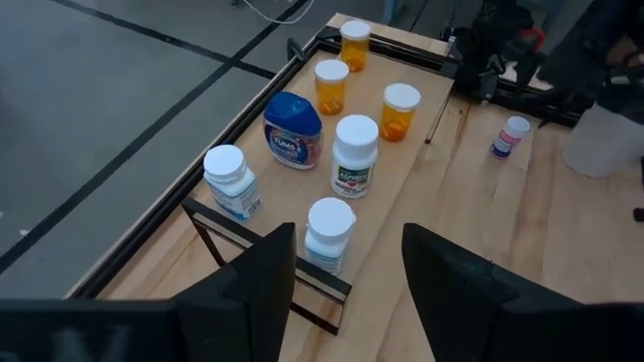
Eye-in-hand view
the white cap near <400, 94> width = 44 millimetres
est. distance the white cap near <400, 94> to the white bottle near <231, 180> = 231 millimetres
camera-to-white bottle near <231, 180> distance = 316 millimetres
the white cap near <400, 94> z-depth = 403 millimetres
